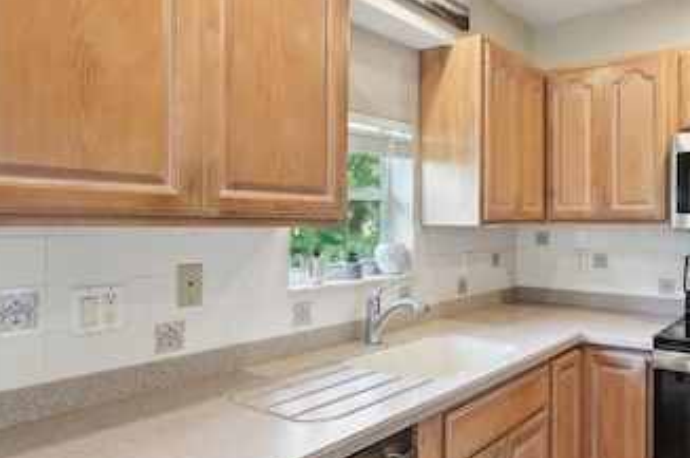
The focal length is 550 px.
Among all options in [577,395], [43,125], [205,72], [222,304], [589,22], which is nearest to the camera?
[43,125]

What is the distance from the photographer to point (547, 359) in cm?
191

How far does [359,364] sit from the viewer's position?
1867mm

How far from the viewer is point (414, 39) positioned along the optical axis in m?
2.31

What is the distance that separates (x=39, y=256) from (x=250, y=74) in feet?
2.06

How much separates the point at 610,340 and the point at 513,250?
105cm

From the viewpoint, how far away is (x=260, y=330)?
183 centimetres

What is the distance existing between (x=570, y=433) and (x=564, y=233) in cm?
116

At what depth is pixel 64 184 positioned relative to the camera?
1.13 m

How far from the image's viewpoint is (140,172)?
4.02 ft

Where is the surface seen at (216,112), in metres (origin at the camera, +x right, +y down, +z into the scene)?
(-0.27, -0.26, 1.34)

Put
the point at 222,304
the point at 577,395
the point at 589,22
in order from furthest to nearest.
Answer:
the point at 589,22 > the point at 577,395 > the point at 222,304

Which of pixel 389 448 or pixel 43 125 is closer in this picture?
pixel 43 125

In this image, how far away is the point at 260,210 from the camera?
1.42 metres

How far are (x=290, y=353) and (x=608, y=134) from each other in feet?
5.55

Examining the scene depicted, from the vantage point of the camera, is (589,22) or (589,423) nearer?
(589,423)

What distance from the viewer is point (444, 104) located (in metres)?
2.36

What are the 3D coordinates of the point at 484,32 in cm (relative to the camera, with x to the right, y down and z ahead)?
(70, -97, 261)

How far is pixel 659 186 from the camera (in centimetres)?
218

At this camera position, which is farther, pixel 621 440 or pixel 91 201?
pixel 621 440

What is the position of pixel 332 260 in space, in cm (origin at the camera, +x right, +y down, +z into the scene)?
(-3, 13, 222)

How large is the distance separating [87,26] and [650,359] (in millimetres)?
2006

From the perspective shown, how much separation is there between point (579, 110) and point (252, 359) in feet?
6.00
